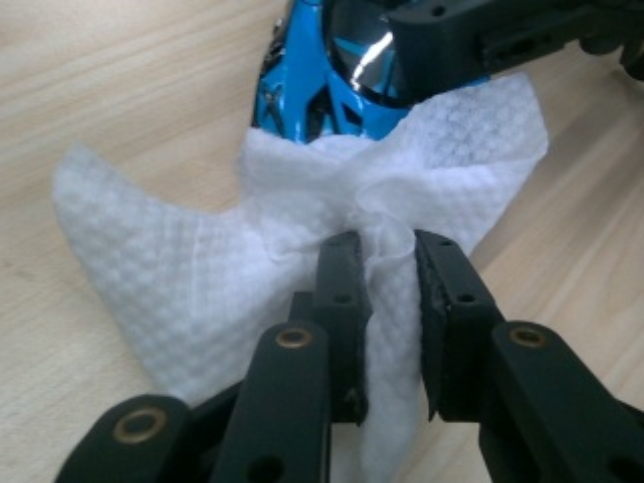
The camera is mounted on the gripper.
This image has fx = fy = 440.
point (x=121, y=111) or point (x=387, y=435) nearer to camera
point (x=387, y=435)
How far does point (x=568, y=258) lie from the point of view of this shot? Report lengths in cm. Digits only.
13.7
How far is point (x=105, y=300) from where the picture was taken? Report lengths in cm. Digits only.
8.9
